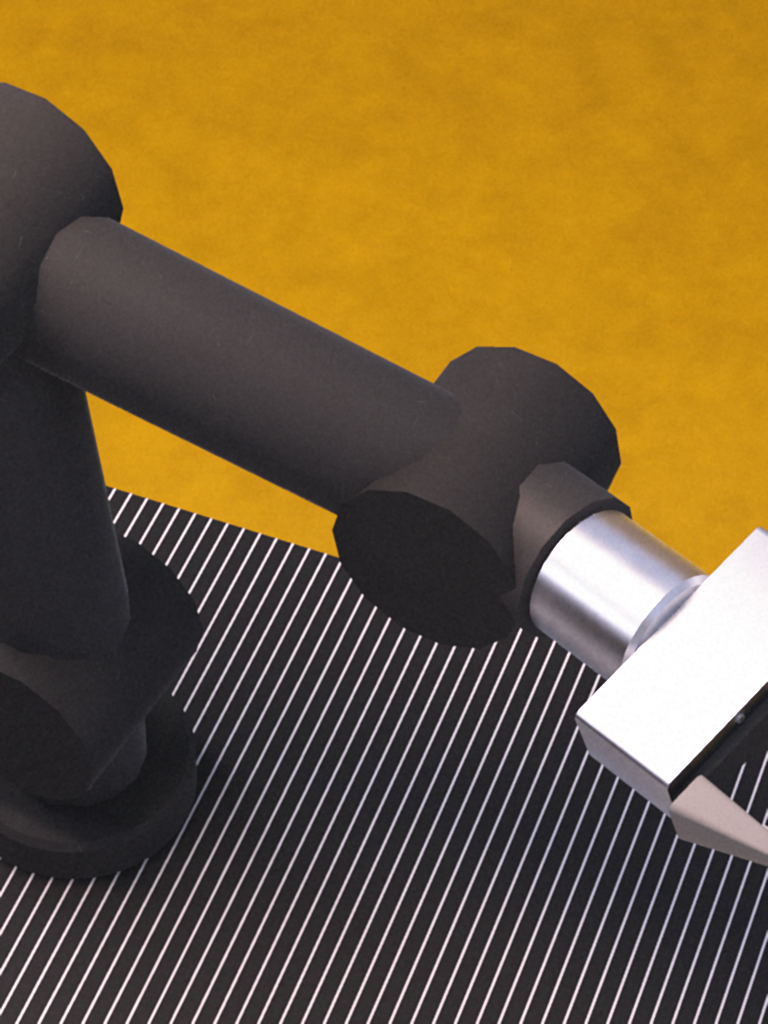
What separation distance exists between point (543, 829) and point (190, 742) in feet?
0.701

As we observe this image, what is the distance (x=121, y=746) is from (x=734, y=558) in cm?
39.5

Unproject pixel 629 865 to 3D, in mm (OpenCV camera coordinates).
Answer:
(143, 206, 1606)

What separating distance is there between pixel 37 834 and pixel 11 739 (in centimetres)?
7.7

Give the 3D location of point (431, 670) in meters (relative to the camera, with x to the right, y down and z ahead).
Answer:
(0.029, 0.098, 1.696)

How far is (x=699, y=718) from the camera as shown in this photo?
1272 millimetres

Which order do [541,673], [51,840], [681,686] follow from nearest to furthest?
1. [681,686]
2. [51,840]
3. [541,673]

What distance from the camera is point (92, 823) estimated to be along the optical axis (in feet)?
5.156

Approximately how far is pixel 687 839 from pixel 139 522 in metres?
0.592

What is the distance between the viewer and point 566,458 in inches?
53.88

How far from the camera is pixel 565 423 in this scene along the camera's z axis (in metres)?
1.373

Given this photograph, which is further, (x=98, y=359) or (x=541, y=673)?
(x=541, y=673)

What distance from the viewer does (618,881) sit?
1599 millimetres

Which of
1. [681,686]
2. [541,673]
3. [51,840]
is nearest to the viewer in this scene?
[681,686]

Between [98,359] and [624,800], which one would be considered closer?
[98,359]

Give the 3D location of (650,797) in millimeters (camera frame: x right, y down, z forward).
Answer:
(125, 134, 1294)

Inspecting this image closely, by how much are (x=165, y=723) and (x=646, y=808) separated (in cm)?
28.9

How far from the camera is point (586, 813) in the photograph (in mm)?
1630

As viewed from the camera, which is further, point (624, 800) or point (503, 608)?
point (624, 800)

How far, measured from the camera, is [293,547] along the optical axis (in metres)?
1.758

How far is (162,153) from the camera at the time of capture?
3217 mm

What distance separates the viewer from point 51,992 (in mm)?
1538

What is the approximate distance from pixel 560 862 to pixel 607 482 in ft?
0.980
